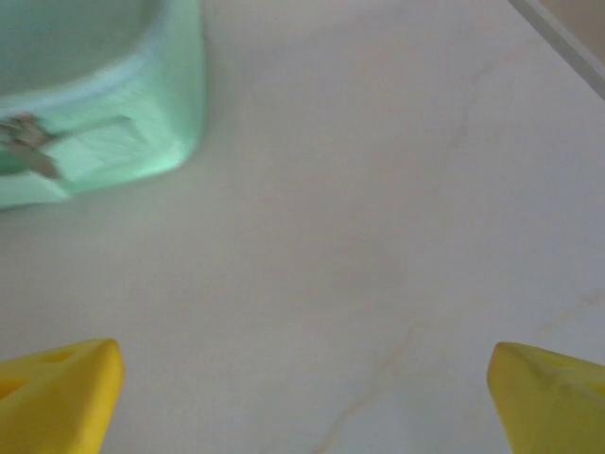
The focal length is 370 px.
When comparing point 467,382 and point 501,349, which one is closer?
point 501,349

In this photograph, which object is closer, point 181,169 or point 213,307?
point 213,307

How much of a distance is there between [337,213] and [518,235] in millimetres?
107

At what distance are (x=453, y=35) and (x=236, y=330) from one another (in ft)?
0.901

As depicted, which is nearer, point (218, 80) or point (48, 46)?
point (48, 46)

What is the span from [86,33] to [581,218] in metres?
0.300

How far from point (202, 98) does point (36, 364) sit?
0.739 feet

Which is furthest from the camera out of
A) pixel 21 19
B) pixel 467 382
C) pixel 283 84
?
pixel 283 84

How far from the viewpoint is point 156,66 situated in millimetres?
200

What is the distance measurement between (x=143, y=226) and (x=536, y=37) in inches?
12.66

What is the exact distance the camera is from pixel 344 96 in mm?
277

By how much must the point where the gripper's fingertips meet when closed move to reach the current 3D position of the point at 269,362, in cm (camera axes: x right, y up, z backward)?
(-1.8, -4.1, -11.0)

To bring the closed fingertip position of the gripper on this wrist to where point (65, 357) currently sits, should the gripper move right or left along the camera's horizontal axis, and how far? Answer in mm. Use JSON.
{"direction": "left", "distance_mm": 53}

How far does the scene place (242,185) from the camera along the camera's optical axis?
0.255 meters

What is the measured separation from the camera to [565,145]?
0.238 meters

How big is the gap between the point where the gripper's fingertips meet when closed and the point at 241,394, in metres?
0.123

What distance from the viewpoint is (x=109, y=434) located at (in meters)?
0.198

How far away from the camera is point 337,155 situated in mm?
256

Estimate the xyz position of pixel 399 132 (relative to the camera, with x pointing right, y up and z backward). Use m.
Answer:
(0.069, 0.066, -0.258)

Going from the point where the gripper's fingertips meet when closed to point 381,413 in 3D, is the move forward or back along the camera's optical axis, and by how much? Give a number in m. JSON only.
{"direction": "forward", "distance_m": 0.092}

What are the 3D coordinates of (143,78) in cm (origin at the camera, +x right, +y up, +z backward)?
(-8.5, 8.0, -19.9)

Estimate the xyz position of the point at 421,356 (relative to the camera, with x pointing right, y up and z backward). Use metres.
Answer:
(0.064, -0.068, -0.196)

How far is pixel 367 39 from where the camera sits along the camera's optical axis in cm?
30.1

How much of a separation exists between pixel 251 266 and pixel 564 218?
0.189 metres

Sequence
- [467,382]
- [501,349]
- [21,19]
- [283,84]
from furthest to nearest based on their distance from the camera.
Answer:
[283,84] > [21,19] > [467,382] > [501,349]

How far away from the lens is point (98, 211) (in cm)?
26.1

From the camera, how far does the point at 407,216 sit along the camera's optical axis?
0.230m
